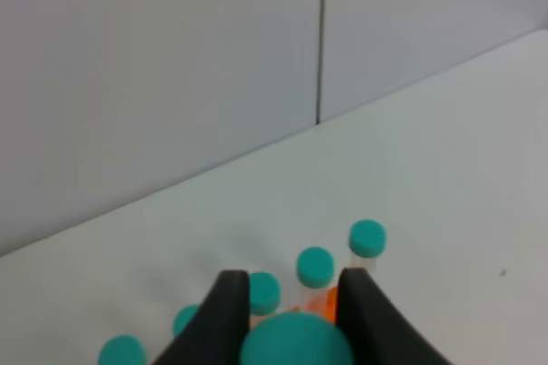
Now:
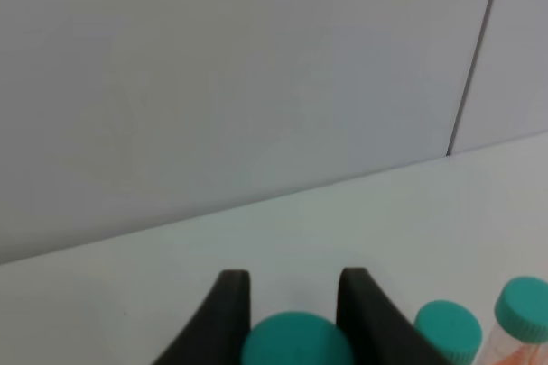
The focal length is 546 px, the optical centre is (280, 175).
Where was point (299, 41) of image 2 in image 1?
[143, 62]
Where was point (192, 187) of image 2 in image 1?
[76, 189]
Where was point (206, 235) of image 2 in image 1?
[93, 228]
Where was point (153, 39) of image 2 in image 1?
[12, 85]
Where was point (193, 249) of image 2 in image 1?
[83, 242]
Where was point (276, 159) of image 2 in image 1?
[146, 154]
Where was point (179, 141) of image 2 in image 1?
[55, 157]
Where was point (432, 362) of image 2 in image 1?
on the gripper
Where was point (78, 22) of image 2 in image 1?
out of view
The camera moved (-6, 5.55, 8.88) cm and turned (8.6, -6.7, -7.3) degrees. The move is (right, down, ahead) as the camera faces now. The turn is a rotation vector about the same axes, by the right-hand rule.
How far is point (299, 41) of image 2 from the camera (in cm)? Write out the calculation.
Same point in image 1: (143, 62)
Lens distortion: small
Without the rotation = (143, 62) rotated by (-8.6, 6.7, 7.3) degrees = (221, 135)
Disparity in y = 135 − 41 = 94 px
Pixels from centre = 135 − 175 = -40 px
Depth = (focal length × move down − pixels from centre × move ahead) / disparity = (546 × 5.55 − (-40) × 8.88) / 94 = (3030.3 − (-355.2)) / 94 = 3385.5 / 94 = 36.0 cm
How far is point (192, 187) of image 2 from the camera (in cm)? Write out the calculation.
Same point in image 1: (76, 189)
Lens distortion: small
Without the rotation = (76, 189) rotated by (-8.6, 6.7, 7.3) degrees = (139, 248)
Disparity in y = 248 − 187 = 61 px
Pixels from centre = 248 − 175 = 73 px
Depth = (focal length × move down − pixels from centre × move ahead) / disparity = (546 × 5.55 − 73 × 8.88) / 61 = (3030.3 − 648.24) / 61 = 2382.06 / 61 = 39.1 cm
